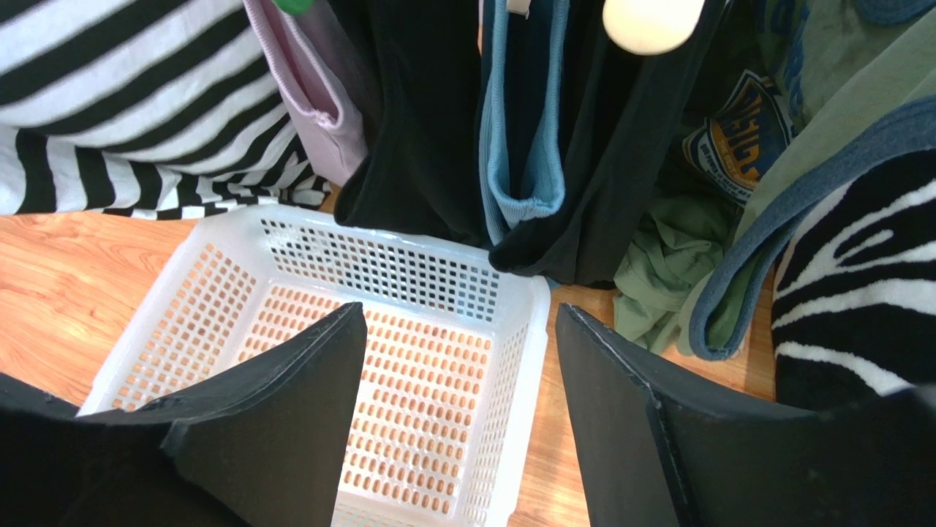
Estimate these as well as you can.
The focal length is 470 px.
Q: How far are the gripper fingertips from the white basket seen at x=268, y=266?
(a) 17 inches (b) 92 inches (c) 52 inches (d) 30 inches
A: a
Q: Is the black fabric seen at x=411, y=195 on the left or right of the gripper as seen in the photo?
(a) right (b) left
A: b
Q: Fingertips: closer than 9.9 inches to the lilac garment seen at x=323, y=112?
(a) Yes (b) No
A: a
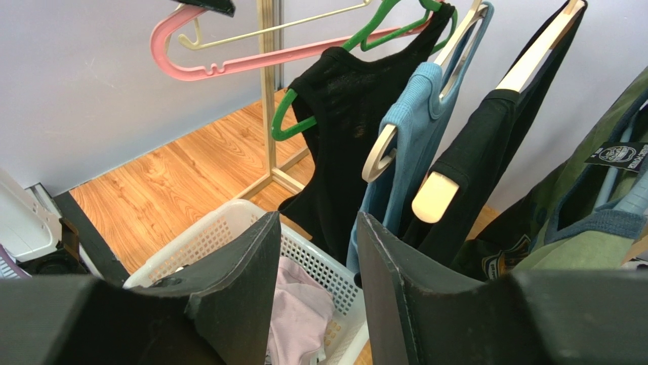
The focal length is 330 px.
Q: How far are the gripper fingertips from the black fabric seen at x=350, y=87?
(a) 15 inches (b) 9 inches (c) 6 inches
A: b
